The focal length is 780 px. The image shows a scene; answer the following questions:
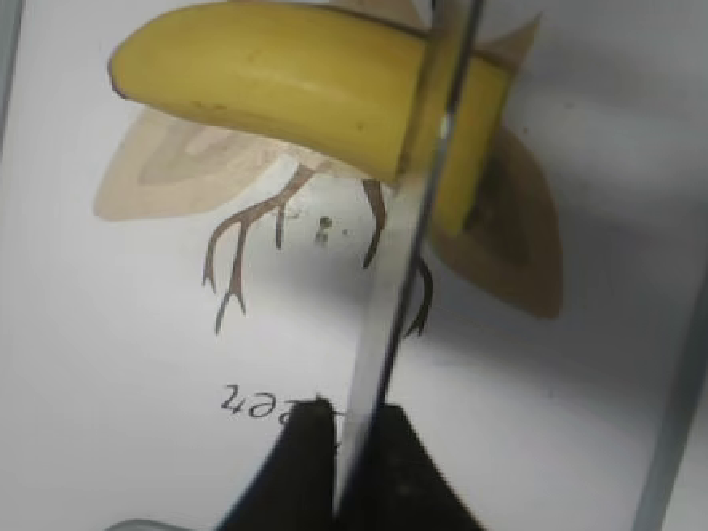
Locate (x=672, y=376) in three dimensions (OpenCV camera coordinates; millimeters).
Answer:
(90, 31, 226)

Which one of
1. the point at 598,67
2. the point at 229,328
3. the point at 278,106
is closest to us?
the point at 278,106

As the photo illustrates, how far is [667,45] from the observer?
210 millimetres

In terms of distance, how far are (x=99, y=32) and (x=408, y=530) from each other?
0.18m

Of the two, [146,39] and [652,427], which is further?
[652,427]

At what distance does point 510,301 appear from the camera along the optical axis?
22.4 centimetres

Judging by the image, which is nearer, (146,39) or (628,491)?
(146,39)

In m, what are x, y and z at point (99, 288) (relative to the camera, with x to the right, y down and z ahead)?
(-0.076, 0.007, 0.232)

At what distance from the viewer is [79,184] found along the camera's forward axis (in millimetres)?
226

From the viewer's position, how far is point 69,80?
0.723 ft

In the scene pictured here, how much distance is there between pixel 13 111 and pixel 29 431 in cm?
9.7

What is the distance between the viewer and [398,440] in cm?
10.4

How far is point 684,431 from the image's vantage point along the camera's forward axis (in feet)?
0.75

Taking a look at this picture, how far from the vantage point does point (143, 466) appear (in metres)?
0.24

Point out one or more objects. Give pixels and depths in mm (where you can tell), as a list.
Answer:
- blade (432,168)
- banana (282,80): 187 mm

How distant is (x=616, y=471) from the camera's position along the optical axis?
23.1 cm

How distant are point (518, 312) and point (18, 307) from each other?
5.83 inches

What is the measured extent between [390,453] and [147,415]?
15.6cm
